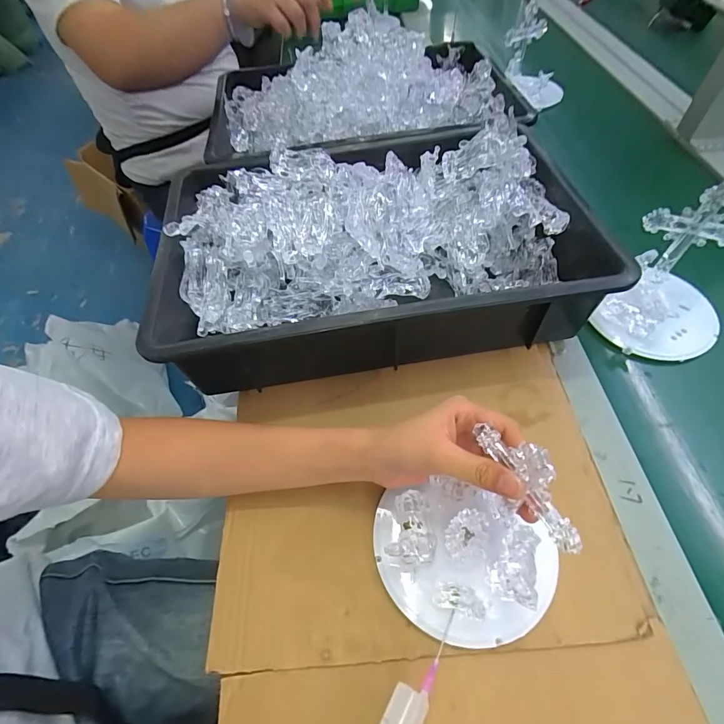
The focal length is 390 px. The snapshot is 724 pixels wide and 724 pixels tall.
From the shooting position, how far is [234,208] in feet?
1.333

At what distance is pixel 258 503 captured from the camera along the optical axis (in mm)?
328

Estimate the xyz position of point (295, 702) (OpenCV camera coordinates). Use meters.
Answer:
(-0.043, 0.221, 0.255)

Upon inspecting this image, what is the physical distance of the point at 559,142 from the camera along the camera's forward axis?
70.5 centimetres

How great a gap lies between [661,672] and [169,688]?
1.268ft

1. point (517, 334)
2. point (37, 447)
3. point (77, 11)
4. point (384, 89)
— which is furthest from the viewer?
point (77, 11)

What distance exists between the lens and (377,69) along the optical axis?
465mm

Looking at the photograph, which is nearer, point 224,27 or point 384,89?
point 384,89

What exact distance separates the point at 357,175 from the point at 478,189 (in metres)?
0.137

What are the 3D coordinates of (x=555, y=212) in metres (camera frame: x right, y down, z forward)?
(0.186, -0.144, 0.378)

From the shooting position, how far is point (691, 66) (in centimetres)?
88.5

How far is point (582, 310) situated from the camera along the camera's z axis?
370 mm

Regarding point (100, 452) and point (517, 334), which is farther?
point (517, 334)

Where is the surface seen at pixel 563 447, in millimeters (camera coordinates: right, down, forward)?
(170, 73, 332)

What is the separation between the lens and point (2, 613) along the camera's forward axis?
0.341 meters

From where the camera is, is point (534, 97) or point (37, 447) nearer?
point (37, 447)

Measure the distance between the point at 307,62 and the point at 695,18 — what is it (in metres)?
0.875

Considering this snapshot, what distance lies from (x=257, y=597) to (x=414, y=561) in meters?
0.119

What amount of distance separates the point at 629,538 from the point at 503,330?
19.6 centimetres

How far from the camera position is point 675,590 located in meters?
0.282

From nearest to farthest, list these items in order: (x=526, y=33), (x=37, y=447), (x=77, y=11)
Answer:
1. (x=37, y=447)
2. (x=77, y=11)
3. (x=526, y=33)

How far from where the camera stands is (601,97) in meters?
0.638

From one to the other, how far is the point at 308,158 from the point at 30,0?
1.886 ft
